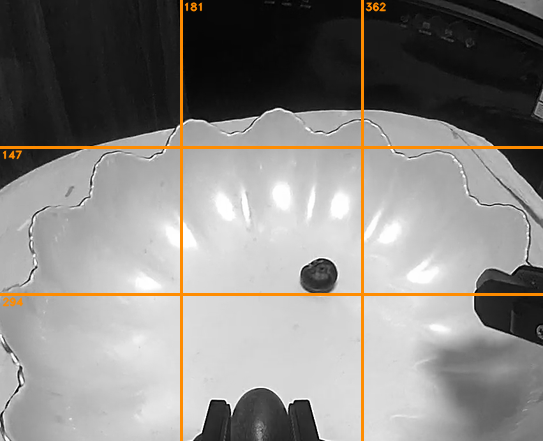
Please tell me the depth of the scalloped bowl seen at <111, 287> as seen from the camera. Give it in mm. It's about 210 millimetres away.
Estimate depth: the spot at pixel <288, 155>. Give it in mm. It's 275 millimetres away.
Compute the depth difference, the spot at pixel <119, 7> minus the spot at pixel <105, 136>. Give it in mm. Looks like -84 millimetres.
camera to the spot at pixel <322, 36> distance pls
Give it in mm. Estimated at 495 millimetres.
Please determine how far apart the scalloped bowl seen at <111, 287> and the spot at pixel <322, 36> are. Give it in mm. About 439 millimetres apart.
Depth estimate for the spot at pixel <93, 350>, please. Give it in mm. It's roughly 177 millimetres from the lens.
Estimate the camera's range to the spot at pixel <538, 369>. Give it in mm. It's roughly 144 millimetres from the lens.
